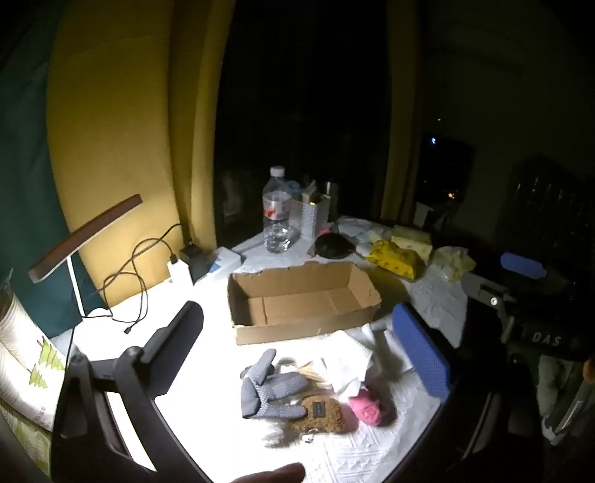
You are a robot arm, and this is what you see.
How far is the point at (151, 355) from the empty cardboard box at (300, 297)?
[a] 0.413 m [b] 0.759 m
[a]
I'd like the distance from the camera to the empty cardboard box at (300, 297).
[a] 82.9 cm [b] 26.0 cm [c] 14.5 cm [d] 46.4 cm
[d]
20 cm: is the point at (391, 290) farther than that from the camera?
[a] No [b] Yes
[b]
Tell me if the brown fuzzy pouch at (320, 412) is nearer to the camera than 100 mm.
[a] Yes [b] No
[b]
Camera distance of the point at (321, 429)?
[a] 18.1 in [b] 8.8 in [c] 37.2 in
[b]
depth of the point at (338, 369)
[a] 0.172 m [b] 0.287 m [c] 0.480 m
[b]
